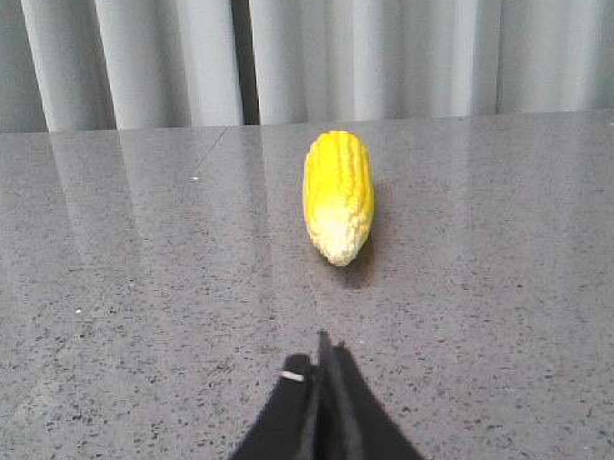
**What's the distance to the corn from the camera position?
A) 113.3 cm
B) 37.0 cm
C) 78.0 cm
D) 53.7 cm**
B

**do i go right to grab the corn?
A) No
B) Yes**
B

